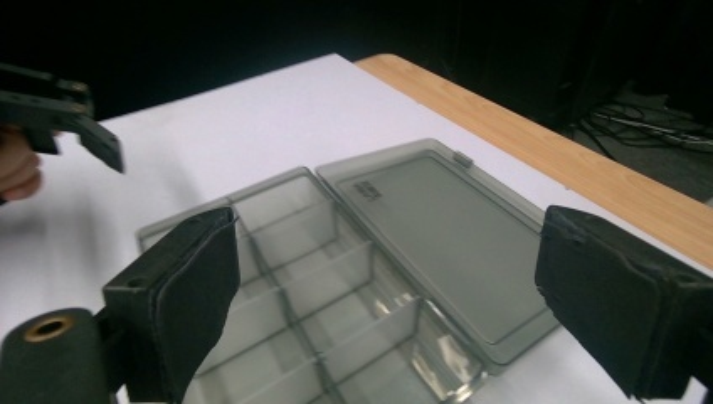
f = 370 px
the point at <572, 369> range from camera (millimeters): 207
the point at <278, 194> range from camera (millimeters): 288
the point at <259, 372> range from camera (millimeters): 213
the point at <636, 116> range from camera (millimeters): 1626
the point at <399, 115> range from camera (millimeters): 422
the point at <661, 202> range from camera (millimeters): 322
